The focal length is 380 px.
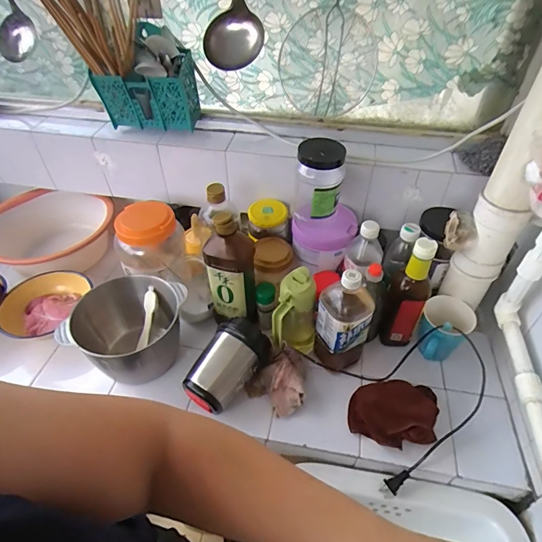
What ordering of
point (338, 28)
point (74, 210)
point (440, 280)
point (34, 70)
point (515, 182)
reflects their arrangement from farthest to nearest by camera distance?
1. point (74, 210)
2. point (34, 70)
3. point (440, 280)
4. point (338, 28)
5. point (515, 182)

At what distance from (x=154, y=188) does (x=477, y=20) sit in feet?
2.406

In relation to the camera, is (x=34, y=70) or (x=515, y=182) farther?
(x=34, y=70)

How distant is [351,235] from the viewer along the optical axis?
732 mm

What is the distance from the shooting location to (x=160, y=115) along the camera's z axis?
76.0 centimetres

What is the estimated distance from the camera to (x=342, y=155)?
2.162 feet

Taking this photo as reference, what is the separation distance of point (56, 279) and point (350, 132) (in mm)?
693

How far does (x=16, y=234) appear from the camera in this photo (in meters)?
0.954

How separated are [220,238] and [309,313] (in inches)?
8.22

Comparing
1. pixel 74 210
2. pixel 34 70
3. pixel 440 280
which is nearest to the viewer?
pixel 440 280

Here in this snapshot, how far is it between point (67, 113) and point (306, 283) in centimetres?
67.8

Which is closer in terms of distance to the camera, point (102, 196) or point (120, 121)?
point (120, 121)

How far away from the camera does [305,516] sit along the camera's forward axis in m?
0.292

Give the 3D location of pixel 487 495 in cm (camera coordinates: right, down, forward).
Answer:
(34.2, 35.4, 59.8)

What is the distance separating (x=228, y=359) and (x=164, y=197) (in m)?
0.497

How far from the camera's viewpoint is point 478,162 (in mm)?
685

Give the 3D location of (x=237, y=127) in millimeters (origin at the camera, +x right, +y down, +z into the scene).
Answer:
(-71, -306, 806)

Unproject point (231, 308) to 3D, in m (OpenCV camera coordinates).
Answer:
(-0.077, 0.073, 0.735)

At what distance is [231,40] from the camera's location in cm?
65.4

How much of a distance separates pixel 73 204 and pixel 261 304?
0.572 m

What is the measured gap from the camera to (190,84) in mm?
735

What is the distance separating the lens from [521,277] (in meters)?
0.601

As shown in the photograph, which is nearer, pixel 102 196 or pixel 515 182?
pixel 515 182
